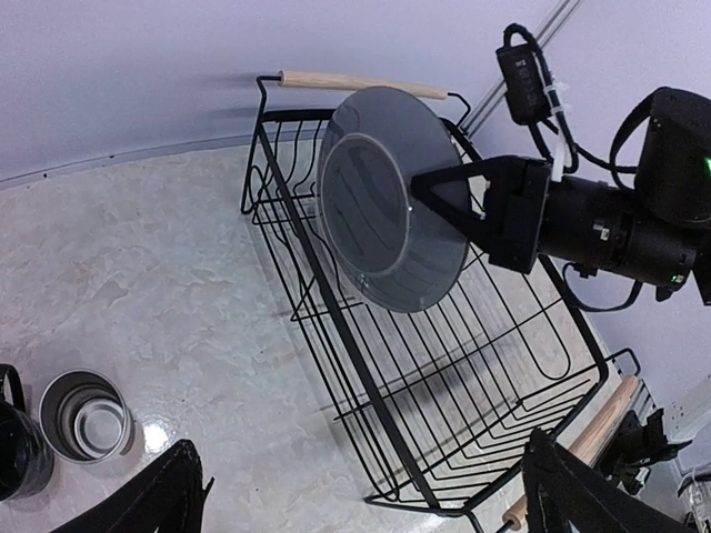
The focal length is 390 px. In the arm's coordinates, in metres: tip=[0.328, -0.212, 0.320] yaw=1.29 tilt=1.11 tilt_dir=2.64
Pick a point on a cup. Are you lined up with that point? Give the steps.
Cup: pixel (84, 415)
Going straight down, the gripper lands at: (233, 487)
Error right in the picture ≈ -0.156 m
Error up in the picture ≈ 0.042 m
Picture right, in the arm's axes = (cos(yaw), sin(yaw)) = (cos(1.29), sin(1.29)) = (0.277, 0.961)
Picture up, in the arm's axes = (-sin(yaw), cos(yaw)) = (-0.961, 0.277)
Move = error right * picture right + error up * picture up = -0.156 * (0.277, 0.961) + 0.042 * (-0.961, 0.277) = (-0.084, -0.138) m
Target = tip + move = (0.328, -0.212) + (-0.084, -0.138) = (0.244, -0.350) m
Length of the move = sqrt((-0.084)^2 + (-0.138)^2) = 0.162 m
Lined up (within 0.02 m)? 0.162 >= 0.02, so no
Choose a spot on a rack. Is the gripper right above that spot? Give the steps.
Rack: pixel (440, 391)
Going straight down, the gripper lands at: (233, 487)
Error right in the picture ≈ 0.250 m
Error up in the picture ≈ 0.129 m
Picture right, in the arm's axes = (cos(yaw), sin(yaw)) = (cos(1.29), sin(1.29)) = (0.277, 0.961)
Picture up, in the arm's axes = (-sin(yaw), cos(yaw)) = (-0.961, 0.277)
Move = error right * picture right + error up * picture up = 0.250 * (0.277, 0.961) + 0.129 * (-0.961, 0.277) = (-0.055, 0.276) m
Target = tip + move = (0.328, -0.212) + (-0.055, 0.276) = (0.273, 0.064) m
Length of the move = sqrt((-0.055)^2 + 0.276^2) = 0.281 m
Lined up (within 0.02 m)? 0.281 >= 0.02, so no
